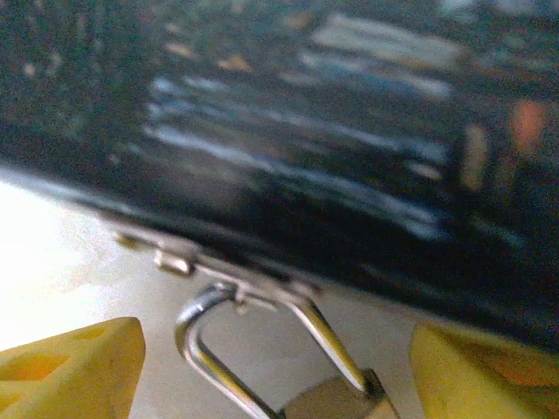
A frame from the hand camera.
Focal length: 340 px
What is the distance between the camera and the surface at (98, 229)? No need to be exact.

Approx. 12 centimetres.

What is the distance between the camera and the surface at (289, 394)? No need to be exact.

Approx. 10 centimetres.

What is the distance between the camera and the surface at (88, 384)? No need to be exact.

Approx. 7 centimetres.

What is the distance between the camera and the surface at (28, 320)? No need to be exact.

Approx. 12 centimetres.

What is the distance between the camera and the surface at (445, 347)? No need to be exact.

Approx. 8 centimetres.

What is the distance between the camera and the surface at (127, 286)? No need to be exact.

Approx. 12 centimetres.

